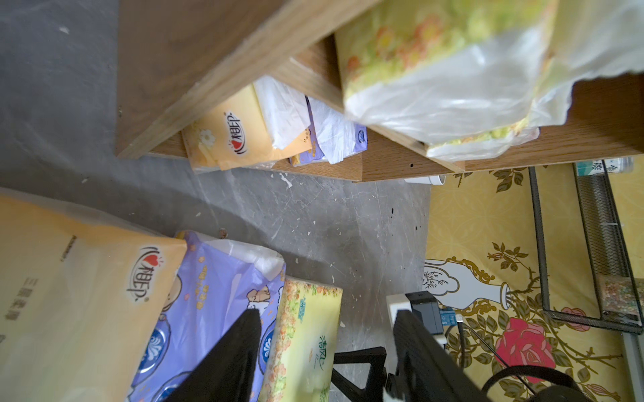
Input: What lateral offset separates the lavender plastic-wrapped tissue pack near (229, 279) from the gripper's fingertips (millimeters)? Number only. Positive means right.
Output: -71
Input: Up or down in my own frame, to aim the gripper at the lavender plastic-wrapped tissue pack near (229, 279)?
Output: down
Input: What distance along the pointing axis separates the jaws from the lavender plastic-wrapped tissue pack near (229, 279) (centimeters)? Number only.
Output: 6.1
